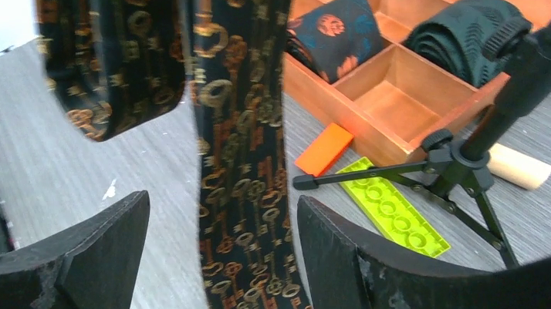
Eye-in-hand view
Would lifting the wooden compartment tray at (399,99) straight up in the picture leave it on the right side of the image?

yes

If the wooden compartment tray at (399,99) were pushed sideways toward the image's nearest edge, would it go right or left?

right

